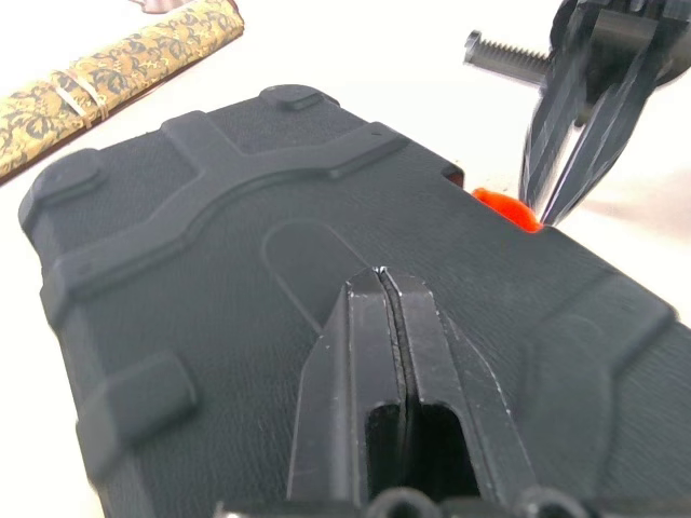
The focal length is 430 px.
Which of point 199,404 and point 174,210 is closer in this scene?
point 199,404

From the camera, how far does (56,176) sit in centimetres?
16.9

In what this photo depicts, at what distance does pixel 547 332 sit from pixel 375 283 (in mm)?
43

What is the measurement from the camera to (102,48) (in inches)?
12.20

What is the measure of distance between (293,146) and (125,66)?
0.23 metres

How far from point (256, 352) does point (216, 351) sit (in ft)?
0.03

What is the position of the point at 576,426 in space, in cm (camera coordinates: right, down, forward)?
(5.2, 3.7, 9.6)

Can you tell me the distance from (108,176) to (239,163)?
0.175ft

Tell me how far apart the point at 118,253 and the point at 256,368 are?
66 mm

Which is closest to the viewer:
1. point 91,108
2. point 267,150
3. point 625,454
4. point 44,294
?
point 625,454

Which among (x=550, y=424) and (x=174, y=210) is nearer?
(x=550, y=424)

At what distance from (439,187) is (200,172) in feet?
0.30

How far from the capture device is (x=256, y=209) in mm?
146

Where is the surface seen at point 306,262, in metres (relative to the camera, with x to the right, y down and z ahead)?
(-0.012, 0.000, 0.126)

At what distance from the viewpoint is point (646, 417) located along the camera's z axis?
9.6 centimetres

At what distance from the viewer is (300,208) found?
0.475 feet

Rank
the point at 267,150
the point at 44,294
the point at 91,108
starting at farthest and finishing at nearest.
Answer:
the point at 91,108 > the point at 267,150 > the point at 44,294

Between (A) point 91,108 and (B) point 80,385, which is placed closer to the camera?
(B) point 80,385

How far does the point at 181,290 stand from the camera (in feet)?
0.40

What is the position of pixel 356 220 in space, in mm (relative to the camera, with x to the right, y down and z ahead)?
(4, -13, 139)

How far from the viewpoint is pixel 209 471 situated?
87mm

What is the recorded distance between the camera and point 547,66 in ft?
0.60

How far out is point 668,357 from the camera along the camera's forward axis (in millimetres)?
107
